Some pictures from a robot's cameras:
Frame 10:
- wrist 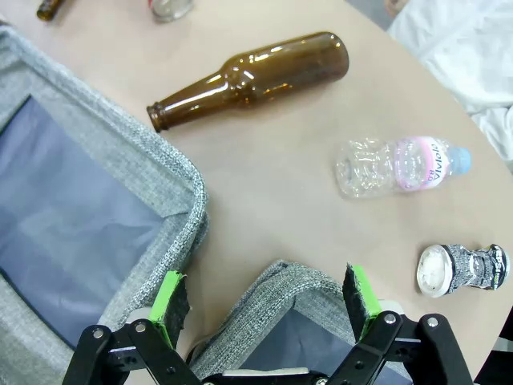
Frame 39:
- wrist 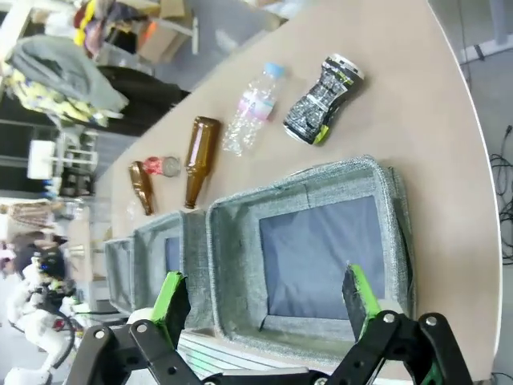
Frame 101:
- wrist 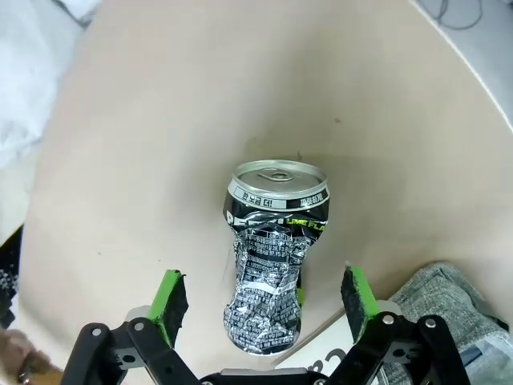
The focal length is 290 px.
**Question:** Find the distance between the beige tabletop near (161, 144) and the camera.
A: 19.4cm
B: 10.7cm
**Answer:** A

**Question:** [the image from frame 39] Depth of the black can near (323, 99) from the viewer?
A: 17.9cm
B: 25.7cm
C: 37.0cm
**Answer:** C

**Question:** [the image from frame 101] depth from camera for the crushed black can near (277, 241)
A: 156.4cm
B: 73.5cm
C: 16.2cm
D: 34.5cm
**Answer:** C

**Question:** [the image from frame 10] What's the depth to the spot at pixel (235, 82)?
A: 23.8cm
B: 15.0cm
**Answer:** A

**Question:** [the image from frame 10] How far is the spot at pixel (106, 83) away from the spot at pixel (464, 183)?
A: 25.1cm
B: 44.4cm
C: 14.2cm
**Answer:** B

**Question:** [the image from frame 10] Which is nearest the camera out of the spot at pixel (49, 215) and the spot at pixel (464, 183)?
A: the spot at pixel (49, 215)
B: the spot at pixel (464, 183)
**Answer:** A

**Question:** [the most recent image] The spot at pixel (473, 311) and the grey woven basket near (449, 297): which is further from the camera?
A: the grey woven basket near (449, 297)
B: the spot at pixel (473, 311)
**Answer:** A

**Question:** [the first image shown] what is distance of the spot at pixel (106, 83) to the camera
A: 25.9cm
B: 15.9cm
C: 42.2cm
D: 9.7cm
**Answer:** A

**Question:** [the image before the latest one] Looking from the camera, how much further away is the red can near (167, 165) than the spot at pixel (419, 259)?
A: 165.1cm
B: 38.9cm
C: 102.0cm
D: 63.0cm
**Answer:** B

